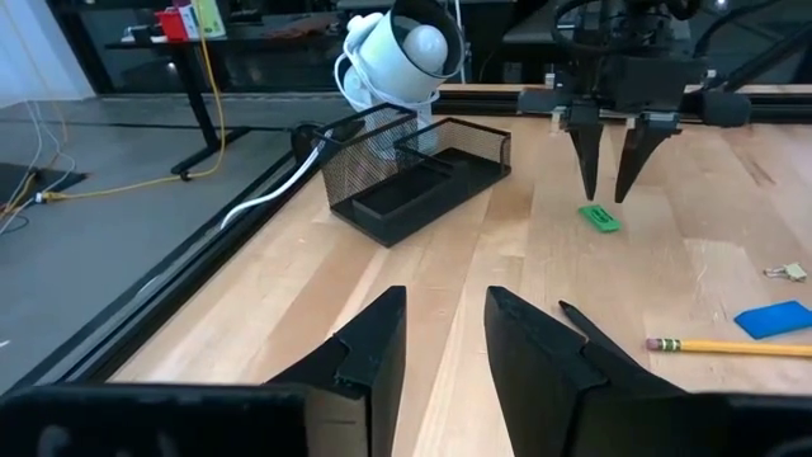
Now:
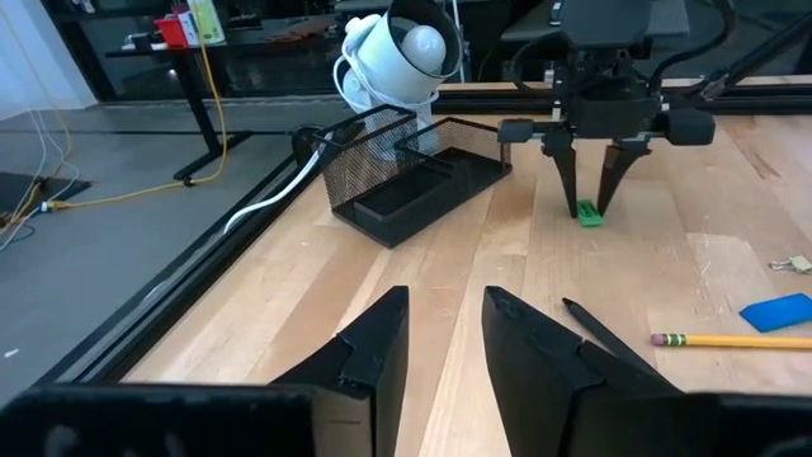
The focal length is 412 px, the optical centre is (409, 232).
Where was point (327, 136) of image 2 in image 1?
[327, 133]
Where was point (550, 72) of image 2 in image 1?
[550, 76]
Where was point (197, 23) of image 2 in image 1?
[197, 17]
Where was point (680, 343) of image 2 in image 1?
[675, 348]
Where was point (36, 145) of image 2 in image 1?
[31, 135]
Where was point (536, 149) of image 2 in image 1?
[535, 151]
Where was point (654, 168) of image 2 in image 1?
[654, 172]
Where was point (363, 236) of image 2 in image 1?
[361, 235]
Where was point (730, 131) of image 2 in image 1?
[728, 138]
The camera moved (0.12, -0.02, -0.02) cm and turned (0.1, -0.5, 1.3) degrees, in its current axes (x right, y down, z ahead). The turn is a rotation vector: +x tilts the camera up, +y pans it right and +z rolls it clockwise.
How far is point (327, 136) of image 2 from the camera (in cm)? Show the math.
In image 1: (327, 133)
Lens distortion: small
Corrected for the turn = (327, 133) rotated by (-0.1, 0.5, -1.3) degrees = (329, 136)
Shift in x = 329 − 327 = 2 px, too small to triangulate
Depth by eye ≈ 43.6 cm
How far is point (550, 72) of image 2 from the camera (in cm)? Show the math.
In image 1: (550, 76)
Lens distortion: small
Corrected for the turn = (550, 76) rotated by (-0.1, 0.5, -1.3) degrees = (550, 73)
Shift in y = 73 − 72 = 1 px, too small to triangulate
Depth by eye ≈ 81.5 cm
